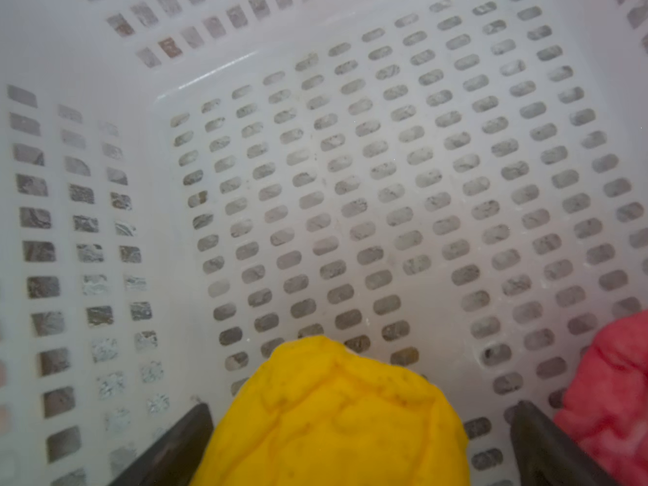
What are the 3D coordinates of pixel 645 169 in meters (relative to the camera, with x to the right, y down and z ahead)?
(0.120, -0.026, 0.110)

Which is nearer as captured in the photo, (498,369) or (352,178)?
(498,369)

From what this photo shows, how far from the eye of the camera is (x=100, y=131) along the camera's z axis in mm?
144

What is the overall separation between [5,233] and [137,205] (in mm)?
47

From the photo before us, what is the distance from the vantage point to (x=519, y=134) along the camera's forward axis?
12.2cm

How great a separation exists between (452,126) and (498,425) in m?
0.107

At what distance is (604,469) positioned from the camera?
64 mm

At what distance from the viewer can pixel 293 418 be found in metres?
0.081

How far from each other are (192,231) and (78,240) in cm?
3.8

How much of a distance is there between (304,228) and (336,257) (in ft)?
0.057

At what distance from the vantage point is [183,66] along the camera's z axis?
0.161 m

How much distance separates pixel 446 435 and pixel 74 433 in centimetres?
10.2

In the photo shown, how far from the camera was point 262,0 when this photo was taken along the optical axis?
15.0 centimetres

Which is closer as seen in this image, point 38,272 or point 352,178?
point 38,272

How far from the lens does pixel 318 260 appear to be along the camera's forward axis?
0.135 metres

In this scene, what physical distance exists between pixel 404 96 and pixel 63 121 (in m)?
0.129

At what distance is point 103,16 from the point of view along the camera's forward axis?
0.142 meters

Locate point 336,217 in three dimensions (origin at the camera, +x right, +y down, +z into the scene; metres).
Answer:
(0.006, -0.010, 0.135)

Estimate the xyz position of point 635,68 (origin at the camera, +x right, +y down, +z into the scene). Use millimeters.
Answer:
(114, -60, 107)

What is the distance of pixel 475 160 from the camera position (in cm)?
12.5
